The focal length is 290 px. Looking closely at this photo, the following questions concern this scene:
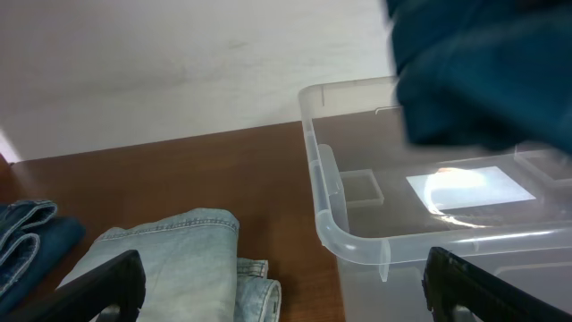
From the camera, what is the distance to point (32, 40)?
1.688 feet

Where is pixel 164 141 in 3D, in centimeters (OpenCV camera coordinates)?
(-26.3, -4.3, 61.8)

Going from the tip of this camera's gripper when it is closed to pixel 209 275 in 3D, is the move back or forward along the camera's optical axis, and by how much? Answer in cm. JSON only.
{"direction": "forward", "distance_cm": 15.5}

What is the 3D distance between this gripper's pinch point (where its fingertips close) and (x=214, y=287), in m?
0.172

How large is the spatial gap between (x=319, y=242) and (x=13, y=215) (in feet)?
1.119

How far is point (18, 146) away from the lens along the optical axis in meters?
0.604

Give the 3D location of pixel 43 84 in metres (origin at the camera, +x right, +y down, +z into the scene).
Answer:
(-0.467, -0.148, 0.550)

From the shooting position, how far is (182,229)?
11.50 inches

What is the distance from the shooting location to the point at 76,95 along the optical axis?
1.845ft

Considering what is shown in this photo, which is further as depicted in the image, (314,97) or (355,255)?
(314,97)

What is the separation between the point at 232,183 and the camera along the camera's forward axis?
1.480ft

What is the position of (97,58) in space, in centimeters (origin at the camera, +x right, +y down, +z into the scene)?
(-35.3, -19.3, 53.5)

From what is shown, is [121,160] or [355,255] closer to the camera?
[355,255]

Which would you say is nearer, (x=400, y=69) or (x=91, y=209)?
(x=400, y=69)

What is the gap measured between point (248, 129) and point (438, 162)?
368mm

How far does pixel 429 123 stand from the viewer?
0.217 m

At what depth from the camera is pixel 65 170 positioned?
55.8cm

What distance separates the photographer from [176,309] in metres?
0.240

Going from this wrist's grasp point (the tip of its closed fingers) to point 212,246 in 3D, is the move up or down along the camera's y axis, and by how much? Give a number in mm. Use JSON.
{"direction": "down", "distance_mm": 46}

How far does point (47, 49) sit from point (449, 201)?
0.703 metres

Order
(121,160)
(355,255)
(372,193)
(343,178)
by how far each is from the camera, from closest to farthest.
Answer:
(355,255)
(372,193)
(343,178)
(121,160)

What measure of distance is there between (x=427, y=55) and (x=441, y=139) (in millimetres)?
64

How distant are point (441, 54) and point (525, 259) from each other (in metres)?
0.215

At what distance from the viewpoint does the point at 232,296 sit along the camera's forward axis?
23.7 cm

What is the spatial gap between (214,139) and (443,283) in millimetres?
554

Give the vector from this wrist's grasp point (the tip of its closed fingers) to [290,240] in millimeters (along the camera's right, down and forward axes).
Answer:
(4, 56, 240)

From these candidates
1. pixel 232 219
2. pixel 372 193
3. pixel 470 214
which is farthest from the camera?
pixel 372 193
